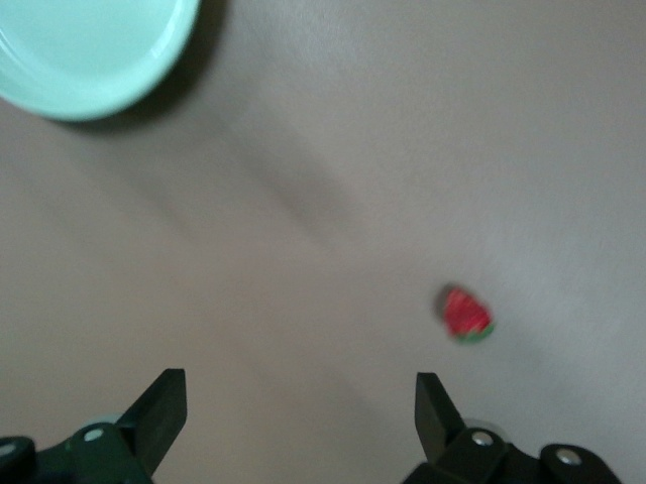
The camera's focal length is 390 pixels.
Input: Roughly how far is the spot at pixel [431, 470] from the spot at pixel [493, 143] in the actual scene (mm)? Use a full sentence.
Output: The actual distance between the spot at pixel [431, 470] and the spot at pixel [493, 143] is close to 221 millimeters.
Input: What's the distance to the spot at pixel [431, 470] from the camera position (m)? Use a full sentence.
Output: Relative to the camera, the spot at pixel [431, 470] sits at a depth of 0.09 meters.
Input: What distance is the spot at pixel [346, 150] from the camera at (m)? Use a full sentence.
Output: In this image, the depth of the spot at pixel [346, 150] is roughly 0.26 meters.
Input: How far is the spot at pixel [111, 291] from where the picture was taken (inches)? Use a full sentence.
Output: Seen from the camera, the spot at pixel [111, 291] lies at a depth of 12 inches.
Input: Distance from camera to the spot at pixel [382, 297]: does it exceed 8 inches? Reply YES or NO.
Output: YES
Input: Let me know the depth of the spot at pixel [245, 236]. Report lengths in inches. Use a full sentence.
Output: The spot at pixel [245, 236] has a depth from the camera of 11 inches.
